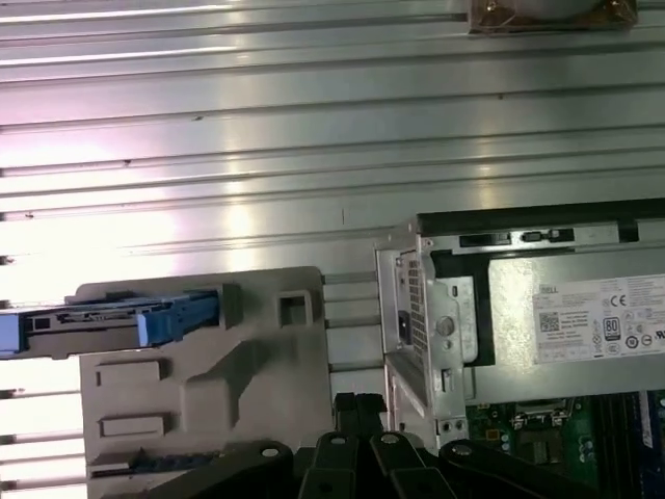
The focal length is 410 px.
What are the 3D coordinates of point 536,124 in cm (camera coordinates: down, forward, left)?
(-12.3, 38.8, -19.6)

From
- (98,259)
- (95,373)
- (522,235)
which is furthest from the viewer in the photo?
(98,259)

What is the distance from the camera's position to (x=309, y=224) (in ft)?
1.240

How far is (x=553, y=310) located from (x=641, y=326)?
0.050 metres

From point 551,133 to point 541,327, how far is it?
248 mm

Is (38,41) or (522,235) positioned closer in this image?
(522,235)

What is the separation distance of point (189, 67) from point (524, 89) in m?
0.316

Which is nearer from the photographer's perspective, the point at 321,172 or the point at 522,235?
the point at 522,235

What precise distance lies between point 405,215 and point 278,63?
0.185 meters

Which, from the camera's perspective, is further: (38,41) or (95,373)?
(38,41)

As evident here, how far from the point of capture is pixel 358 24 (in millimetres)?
387

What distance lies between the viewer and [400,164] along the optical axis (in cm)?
38.3

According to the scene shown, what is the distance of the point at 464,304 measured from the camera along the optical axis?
0.676 feet

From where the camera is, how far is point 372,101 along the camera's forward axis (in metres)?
0.384

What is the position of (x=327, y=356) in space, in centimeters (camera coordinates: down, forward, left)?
(9.2, 37.1, 0.2)

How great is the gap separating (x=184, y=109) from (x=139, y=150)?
0.056 meters

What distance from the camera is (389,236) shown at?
376mm

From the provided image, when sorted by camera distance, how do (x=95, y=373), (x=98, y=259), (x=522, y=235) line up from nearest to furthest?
(x=522, y=235), (x=95, y=373), (x=98, y=259)

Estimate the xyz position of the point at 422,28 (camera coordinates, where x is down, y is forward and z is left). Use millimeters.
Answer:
(-214, 388, -88)

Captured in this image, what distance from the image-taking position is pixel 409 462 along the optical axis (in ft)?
0.321

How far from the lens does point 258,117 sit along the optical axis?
0.382 m

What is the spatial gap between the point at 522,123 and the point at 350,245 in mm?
200

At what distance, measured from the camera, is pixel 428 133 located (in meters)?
0.384
